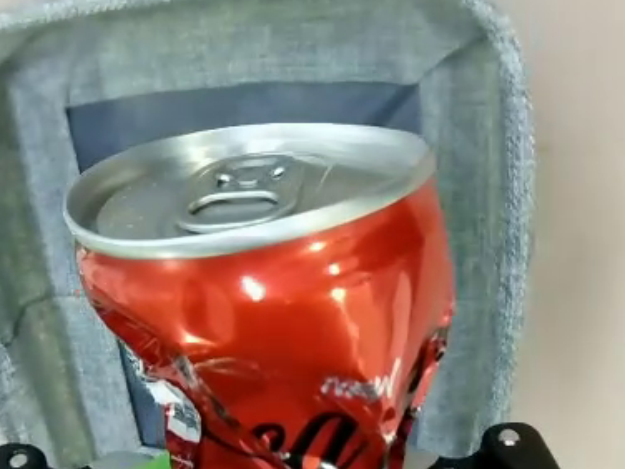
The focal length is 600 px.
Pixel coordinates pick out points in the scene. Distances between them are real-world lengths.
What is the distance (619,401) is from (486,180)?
0.489ft

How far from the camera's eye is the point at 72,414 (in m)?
0.313

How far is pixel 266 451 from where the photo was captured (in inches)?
3.83

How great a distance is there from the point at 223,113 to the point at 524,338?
0.174 meters

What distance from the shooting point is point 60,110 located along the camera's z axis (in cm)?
26.3

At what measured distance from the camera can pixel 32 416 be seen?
27.0 centimetres

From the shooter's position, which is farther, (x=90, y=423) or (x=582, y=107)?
(x=90, y=423)

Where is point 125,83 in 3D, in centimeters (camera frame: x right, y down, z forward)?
(-8.2, -6.8, 25.6)

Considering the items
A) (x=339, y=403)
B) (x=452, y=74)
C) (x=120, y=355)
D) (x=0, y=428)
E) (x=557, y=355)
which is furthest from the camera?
(x=120, y=355)

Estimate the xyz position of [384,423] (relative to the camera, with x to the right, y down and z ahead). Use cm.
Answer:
(1.2, 3.1, 9.7)

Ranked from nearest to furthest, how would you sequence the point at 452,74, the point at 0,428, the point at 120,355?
the point at 452,74, the point at 0,428, the point at 120,355

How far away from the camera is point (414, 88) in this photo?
23.6cm

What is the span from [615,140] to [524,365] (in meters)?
0.116

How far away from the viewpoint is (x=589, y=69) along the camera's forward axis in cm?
22.9

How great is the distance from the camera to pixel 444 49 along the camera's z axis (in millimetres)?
221

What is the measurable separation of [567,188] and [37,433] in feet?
0.914

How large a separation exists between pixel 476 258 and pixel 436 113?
0.205 ft

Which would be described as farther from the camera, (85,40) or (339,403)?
(85,40)

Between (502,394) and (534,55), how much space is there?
0.440 feet

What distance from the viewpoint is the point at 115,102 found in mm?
261

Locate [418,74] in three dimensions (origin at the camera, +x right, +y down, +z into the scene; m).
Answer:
(0.042, -0.063, 0.232)

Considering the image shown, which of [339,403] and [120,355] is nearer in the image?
[339,403]

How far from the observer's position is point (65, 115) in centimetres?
26.5
